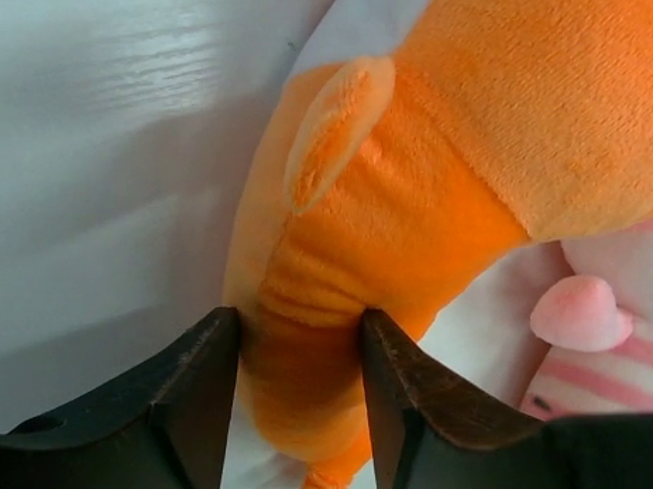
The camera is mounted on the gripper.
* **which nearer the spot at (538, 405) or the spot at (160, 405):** The spot at (160, 405).
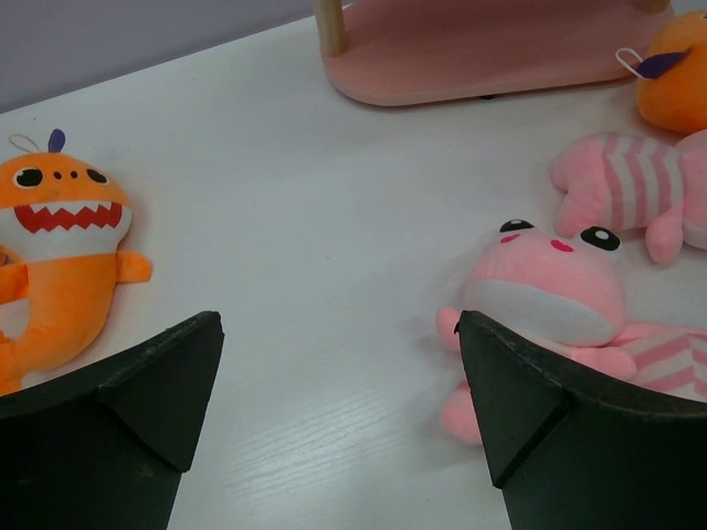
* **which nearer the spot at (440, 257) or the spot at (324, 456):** The spot at (324, 456).
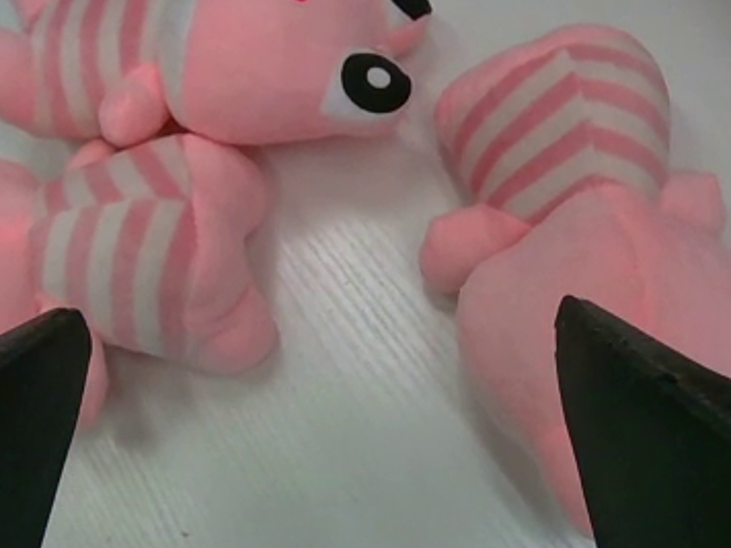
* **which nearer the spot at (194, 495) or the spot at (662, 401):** The spot at (662, 401).
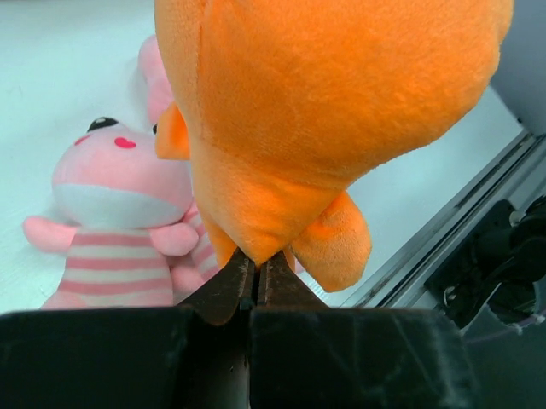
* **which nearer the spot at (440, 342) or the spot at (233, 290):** The spot at (440, 342).
